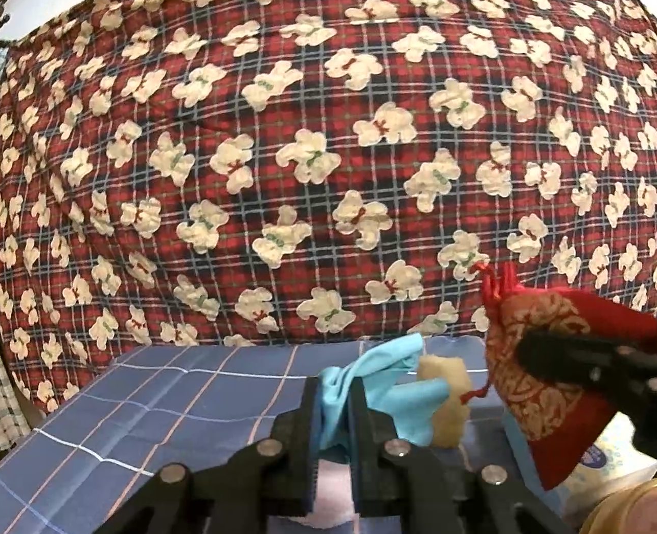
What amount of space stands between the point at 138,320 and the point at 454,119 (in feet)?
1.87

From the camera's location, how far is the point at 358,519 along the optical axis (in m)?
0.15

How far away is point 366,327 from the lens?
42.1 centimetres

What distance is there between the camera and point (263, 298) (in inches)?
16.35

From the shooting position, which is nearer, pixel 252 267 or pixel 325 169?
pixel 325 169

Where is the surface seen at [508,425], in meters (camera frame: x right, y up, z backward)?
(0.151, -0.127, -0.203)

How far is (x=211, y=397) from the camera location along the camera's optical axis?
304 millimetres

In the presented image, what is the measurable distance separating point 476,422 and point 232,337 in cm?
35.7

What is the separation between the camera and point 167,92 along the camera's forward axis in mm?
355

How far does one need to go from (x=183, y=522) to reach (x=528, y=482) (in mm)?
220

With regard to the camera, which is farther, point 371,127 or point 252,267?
point 252,267

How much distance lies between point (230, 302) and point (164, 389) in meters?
0.15

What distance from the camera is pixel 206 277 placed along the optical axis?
40.9 centimetres

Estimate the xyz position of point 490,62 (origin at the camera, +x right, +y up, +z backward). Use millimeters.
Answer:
(220, 297, -327)

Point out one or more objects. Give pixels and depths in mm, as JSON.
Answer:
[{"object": "table", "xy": [138, 408], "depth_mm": 271}]

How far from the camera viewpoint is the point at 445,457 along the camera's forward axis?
20.0 cm

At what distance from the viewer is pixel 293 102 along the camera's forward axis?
1.156 feet

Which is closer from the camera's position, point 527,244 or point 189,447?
point 189,447
